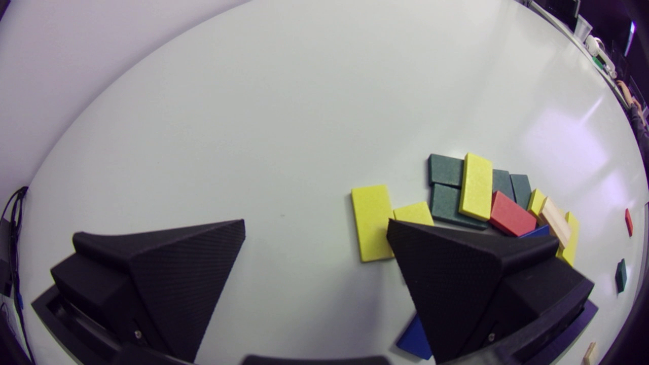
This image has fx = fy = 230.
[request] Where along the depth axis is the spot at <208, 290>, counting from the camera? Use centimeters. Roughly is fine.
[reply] 7 centimeters
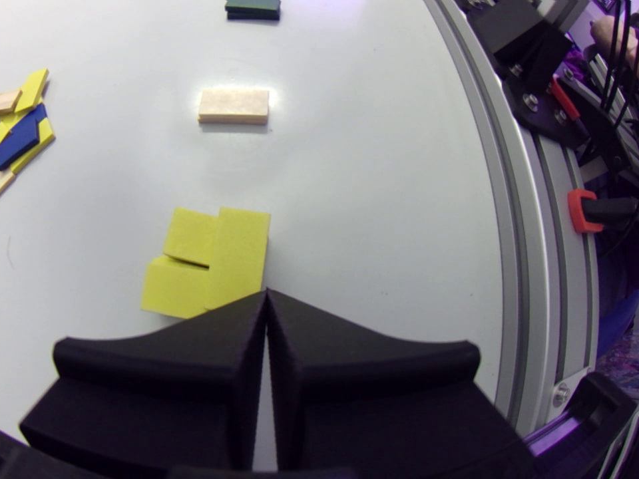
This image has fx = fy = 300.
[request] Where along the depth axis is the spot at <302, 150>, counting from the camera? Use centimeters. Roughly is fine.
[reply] 16 centimeters
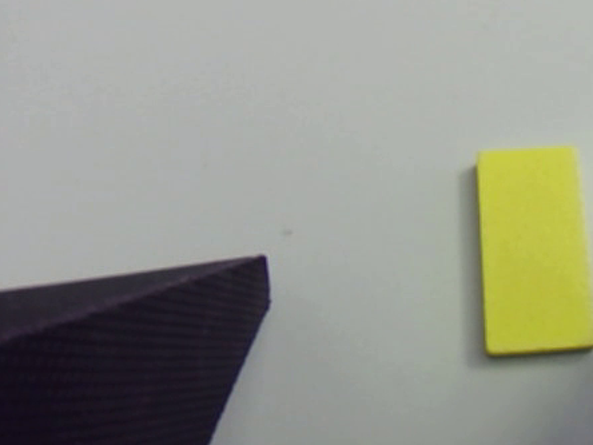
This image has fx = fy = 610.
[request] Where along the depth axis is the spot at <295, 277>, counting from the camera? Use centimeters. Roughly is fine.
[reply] 13 centimeters
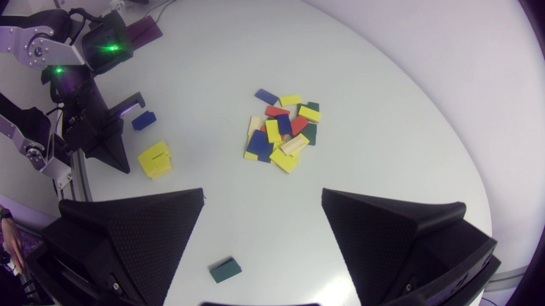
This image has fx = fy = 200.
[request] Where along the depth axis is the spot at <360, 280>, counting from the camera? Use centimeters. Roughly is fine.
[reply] 6 centimeters
